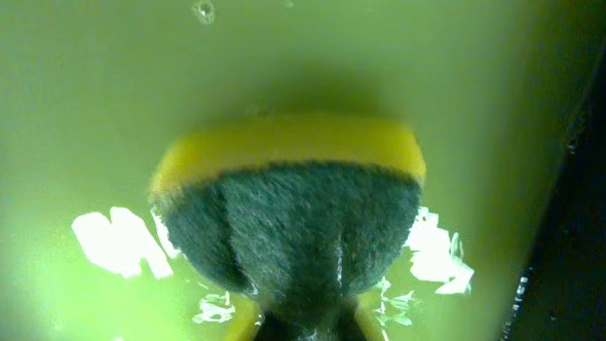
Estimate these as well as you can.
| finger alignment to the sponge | 0 cm left / 4 cm up |
